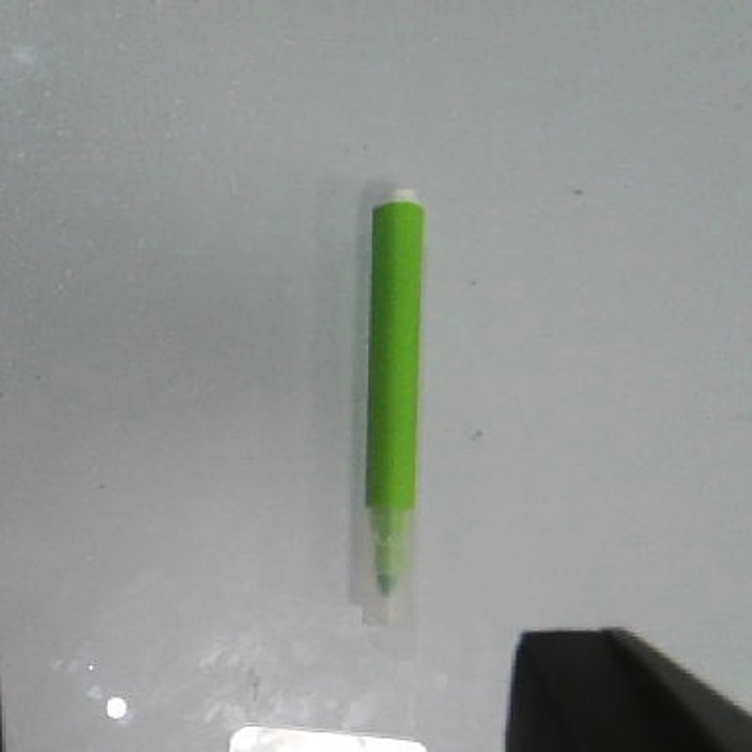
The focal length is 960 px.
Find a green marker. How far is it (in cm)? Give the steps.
Location: (392, 355)
Edge pixels: (387, 596), (399, 193)
Span in pixels = √((399 − 387)² + (596 − 193)²) = 403 px
True span ≈ 12.3 cm
Distance from the camera = focal length × true span / span in pixels = 960 × 12.3 / 403 = 29.3 cm
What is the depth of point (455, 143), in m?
0.307
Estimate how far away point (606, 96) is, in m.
0.310
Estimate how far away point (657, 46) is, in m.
0.312
